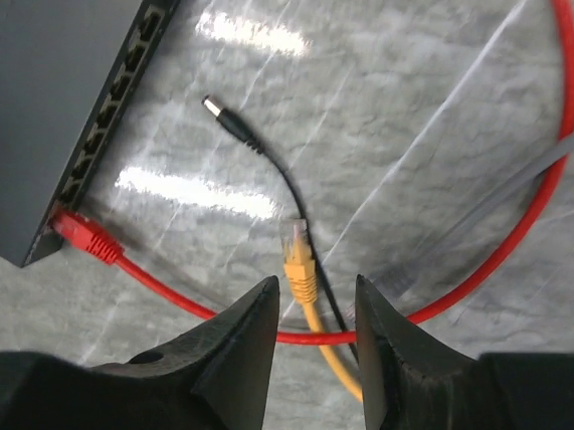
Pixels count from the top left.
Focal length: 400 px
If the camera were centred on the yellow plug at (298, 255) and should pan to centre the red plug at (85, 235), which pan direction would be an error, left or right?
right
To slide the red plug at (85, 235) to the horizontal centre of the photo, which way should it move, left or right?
right
